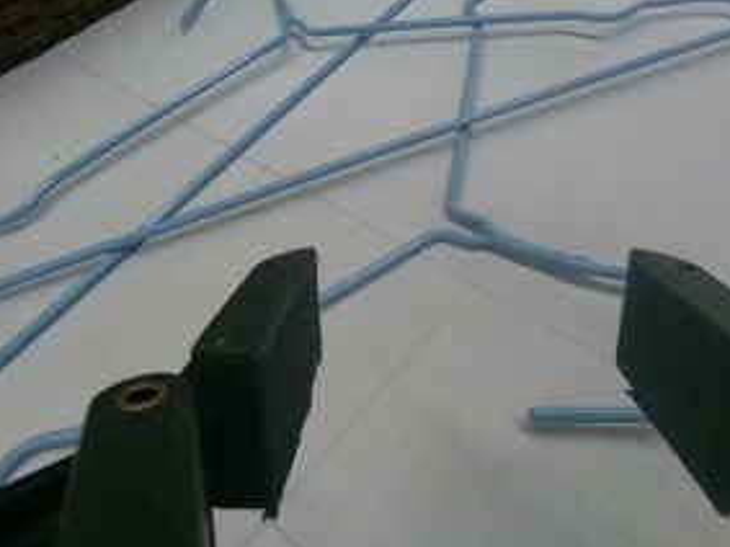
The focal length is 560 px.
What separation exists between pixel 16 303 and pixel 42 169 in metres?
0.07

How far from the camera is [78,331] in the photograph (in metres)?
0.20

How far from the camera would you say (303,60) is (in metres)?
0.28

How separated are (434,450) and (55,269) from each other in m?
0.16

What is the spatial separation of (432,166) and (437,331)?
75mm

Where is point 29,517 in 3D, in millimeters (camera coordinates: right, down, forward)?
(-37, 27, 66)

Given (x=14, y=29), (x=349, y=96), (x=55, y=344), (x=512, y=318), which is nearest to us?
(x=512, y=318)

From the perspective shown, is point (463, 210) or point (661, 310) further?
point (463, 210)

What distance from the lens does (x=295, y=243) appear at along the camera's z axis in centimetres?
20.8

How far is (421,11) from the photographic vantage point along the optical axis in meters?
0.29

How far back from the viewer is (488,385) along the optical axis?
161 millimetres

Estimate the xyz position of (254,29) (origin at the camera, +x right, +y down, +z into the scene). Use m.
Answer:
(-0.059, -0.131, 0.305)

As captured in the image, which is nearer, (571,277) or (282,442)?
(282,442)

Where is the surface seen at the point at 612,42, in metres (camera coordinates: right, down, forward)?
(0.116, -0.108, 0.249)

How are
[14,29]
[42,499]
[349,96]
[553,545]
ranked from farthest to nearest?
[14,29] > [349,96] > [553,545] > [42,499]

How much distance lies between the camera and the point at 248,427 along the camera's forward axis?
7.3cm

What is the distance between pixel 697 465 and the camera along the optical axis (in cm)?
7.5

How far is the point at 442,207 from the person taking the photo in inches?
8.11

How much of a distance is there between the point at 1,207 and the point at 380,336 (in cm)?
17.9

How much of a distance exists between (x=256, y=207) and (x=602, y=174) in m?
0.13

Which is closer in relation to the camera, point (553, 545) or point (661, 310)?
point (661, 310)

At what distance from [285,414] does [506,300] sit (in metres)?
0.11

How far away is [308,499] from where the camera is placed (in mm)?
152
